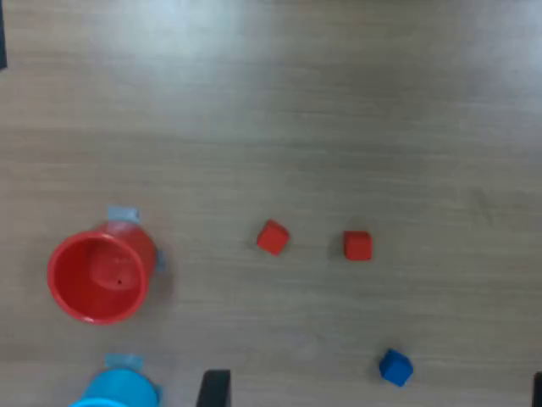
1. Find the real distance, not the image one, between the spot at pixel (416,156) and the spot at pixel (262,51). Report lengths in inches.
7.5 in
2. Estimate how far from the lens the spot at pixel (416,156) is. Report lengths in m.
0.537 m
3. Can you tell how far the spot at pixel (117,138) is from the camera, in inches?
21.2 in
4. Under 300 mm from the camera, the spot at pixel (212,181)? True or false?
false
